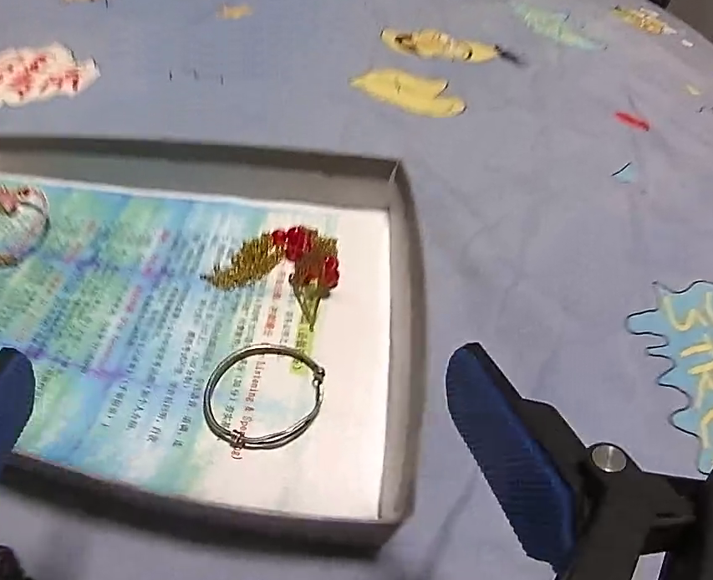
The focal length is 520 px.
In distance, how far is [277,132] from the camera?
0.343 m

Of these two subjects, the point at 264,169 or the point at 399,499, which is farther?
the point at 264,169

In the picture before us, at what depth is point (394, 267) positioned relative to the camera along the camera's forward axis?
0.825 ft

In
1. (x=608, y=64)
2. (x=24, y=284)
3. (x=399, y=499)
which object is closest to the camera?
(x=399, y=499)

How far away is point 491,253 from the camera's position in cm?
27.7

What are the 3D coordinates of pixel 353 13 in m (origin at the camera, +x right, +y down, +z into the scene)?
(0.009, -0.323, 0.550)

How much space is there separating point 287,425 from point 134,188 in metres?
0.178

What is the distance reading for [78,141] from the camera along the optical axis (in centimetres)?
26.3

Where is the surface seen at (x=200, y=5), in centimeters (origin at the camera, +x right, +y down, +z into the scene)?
(-17.8, -34.4, 53.3)

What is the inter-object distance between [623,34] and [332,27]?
1.554 ft

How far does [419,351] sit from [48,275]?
18.5cm

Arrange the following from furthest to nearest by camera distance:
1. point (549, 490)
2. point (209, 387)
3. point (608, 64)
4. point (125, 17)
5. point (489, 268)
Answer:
point (608, 64)
point (125, 17)
point (489, 268)
point (209, 387)
point (549, 490)

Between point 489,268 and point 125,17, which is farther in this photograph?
point 125,17

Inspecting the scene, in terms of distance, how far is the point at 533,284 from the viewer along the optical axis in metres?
0.263

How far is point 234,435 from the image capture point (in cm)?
18.7

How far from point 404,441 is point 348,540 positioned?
0.038 meters

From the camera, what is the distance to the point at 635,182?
1.155 feet

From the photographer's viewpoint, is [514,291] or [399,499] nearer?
[399,499]

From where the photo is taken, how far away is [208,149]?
0.877ft

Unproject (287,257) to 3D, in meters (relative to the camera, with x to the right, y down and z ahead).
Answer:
(-0.034, -0.016, 0.257)

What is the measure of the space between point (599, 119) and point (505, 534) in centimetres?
38.4

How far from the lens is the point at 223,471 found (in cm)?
17.7

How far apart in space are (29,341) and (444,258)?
0.209 meters
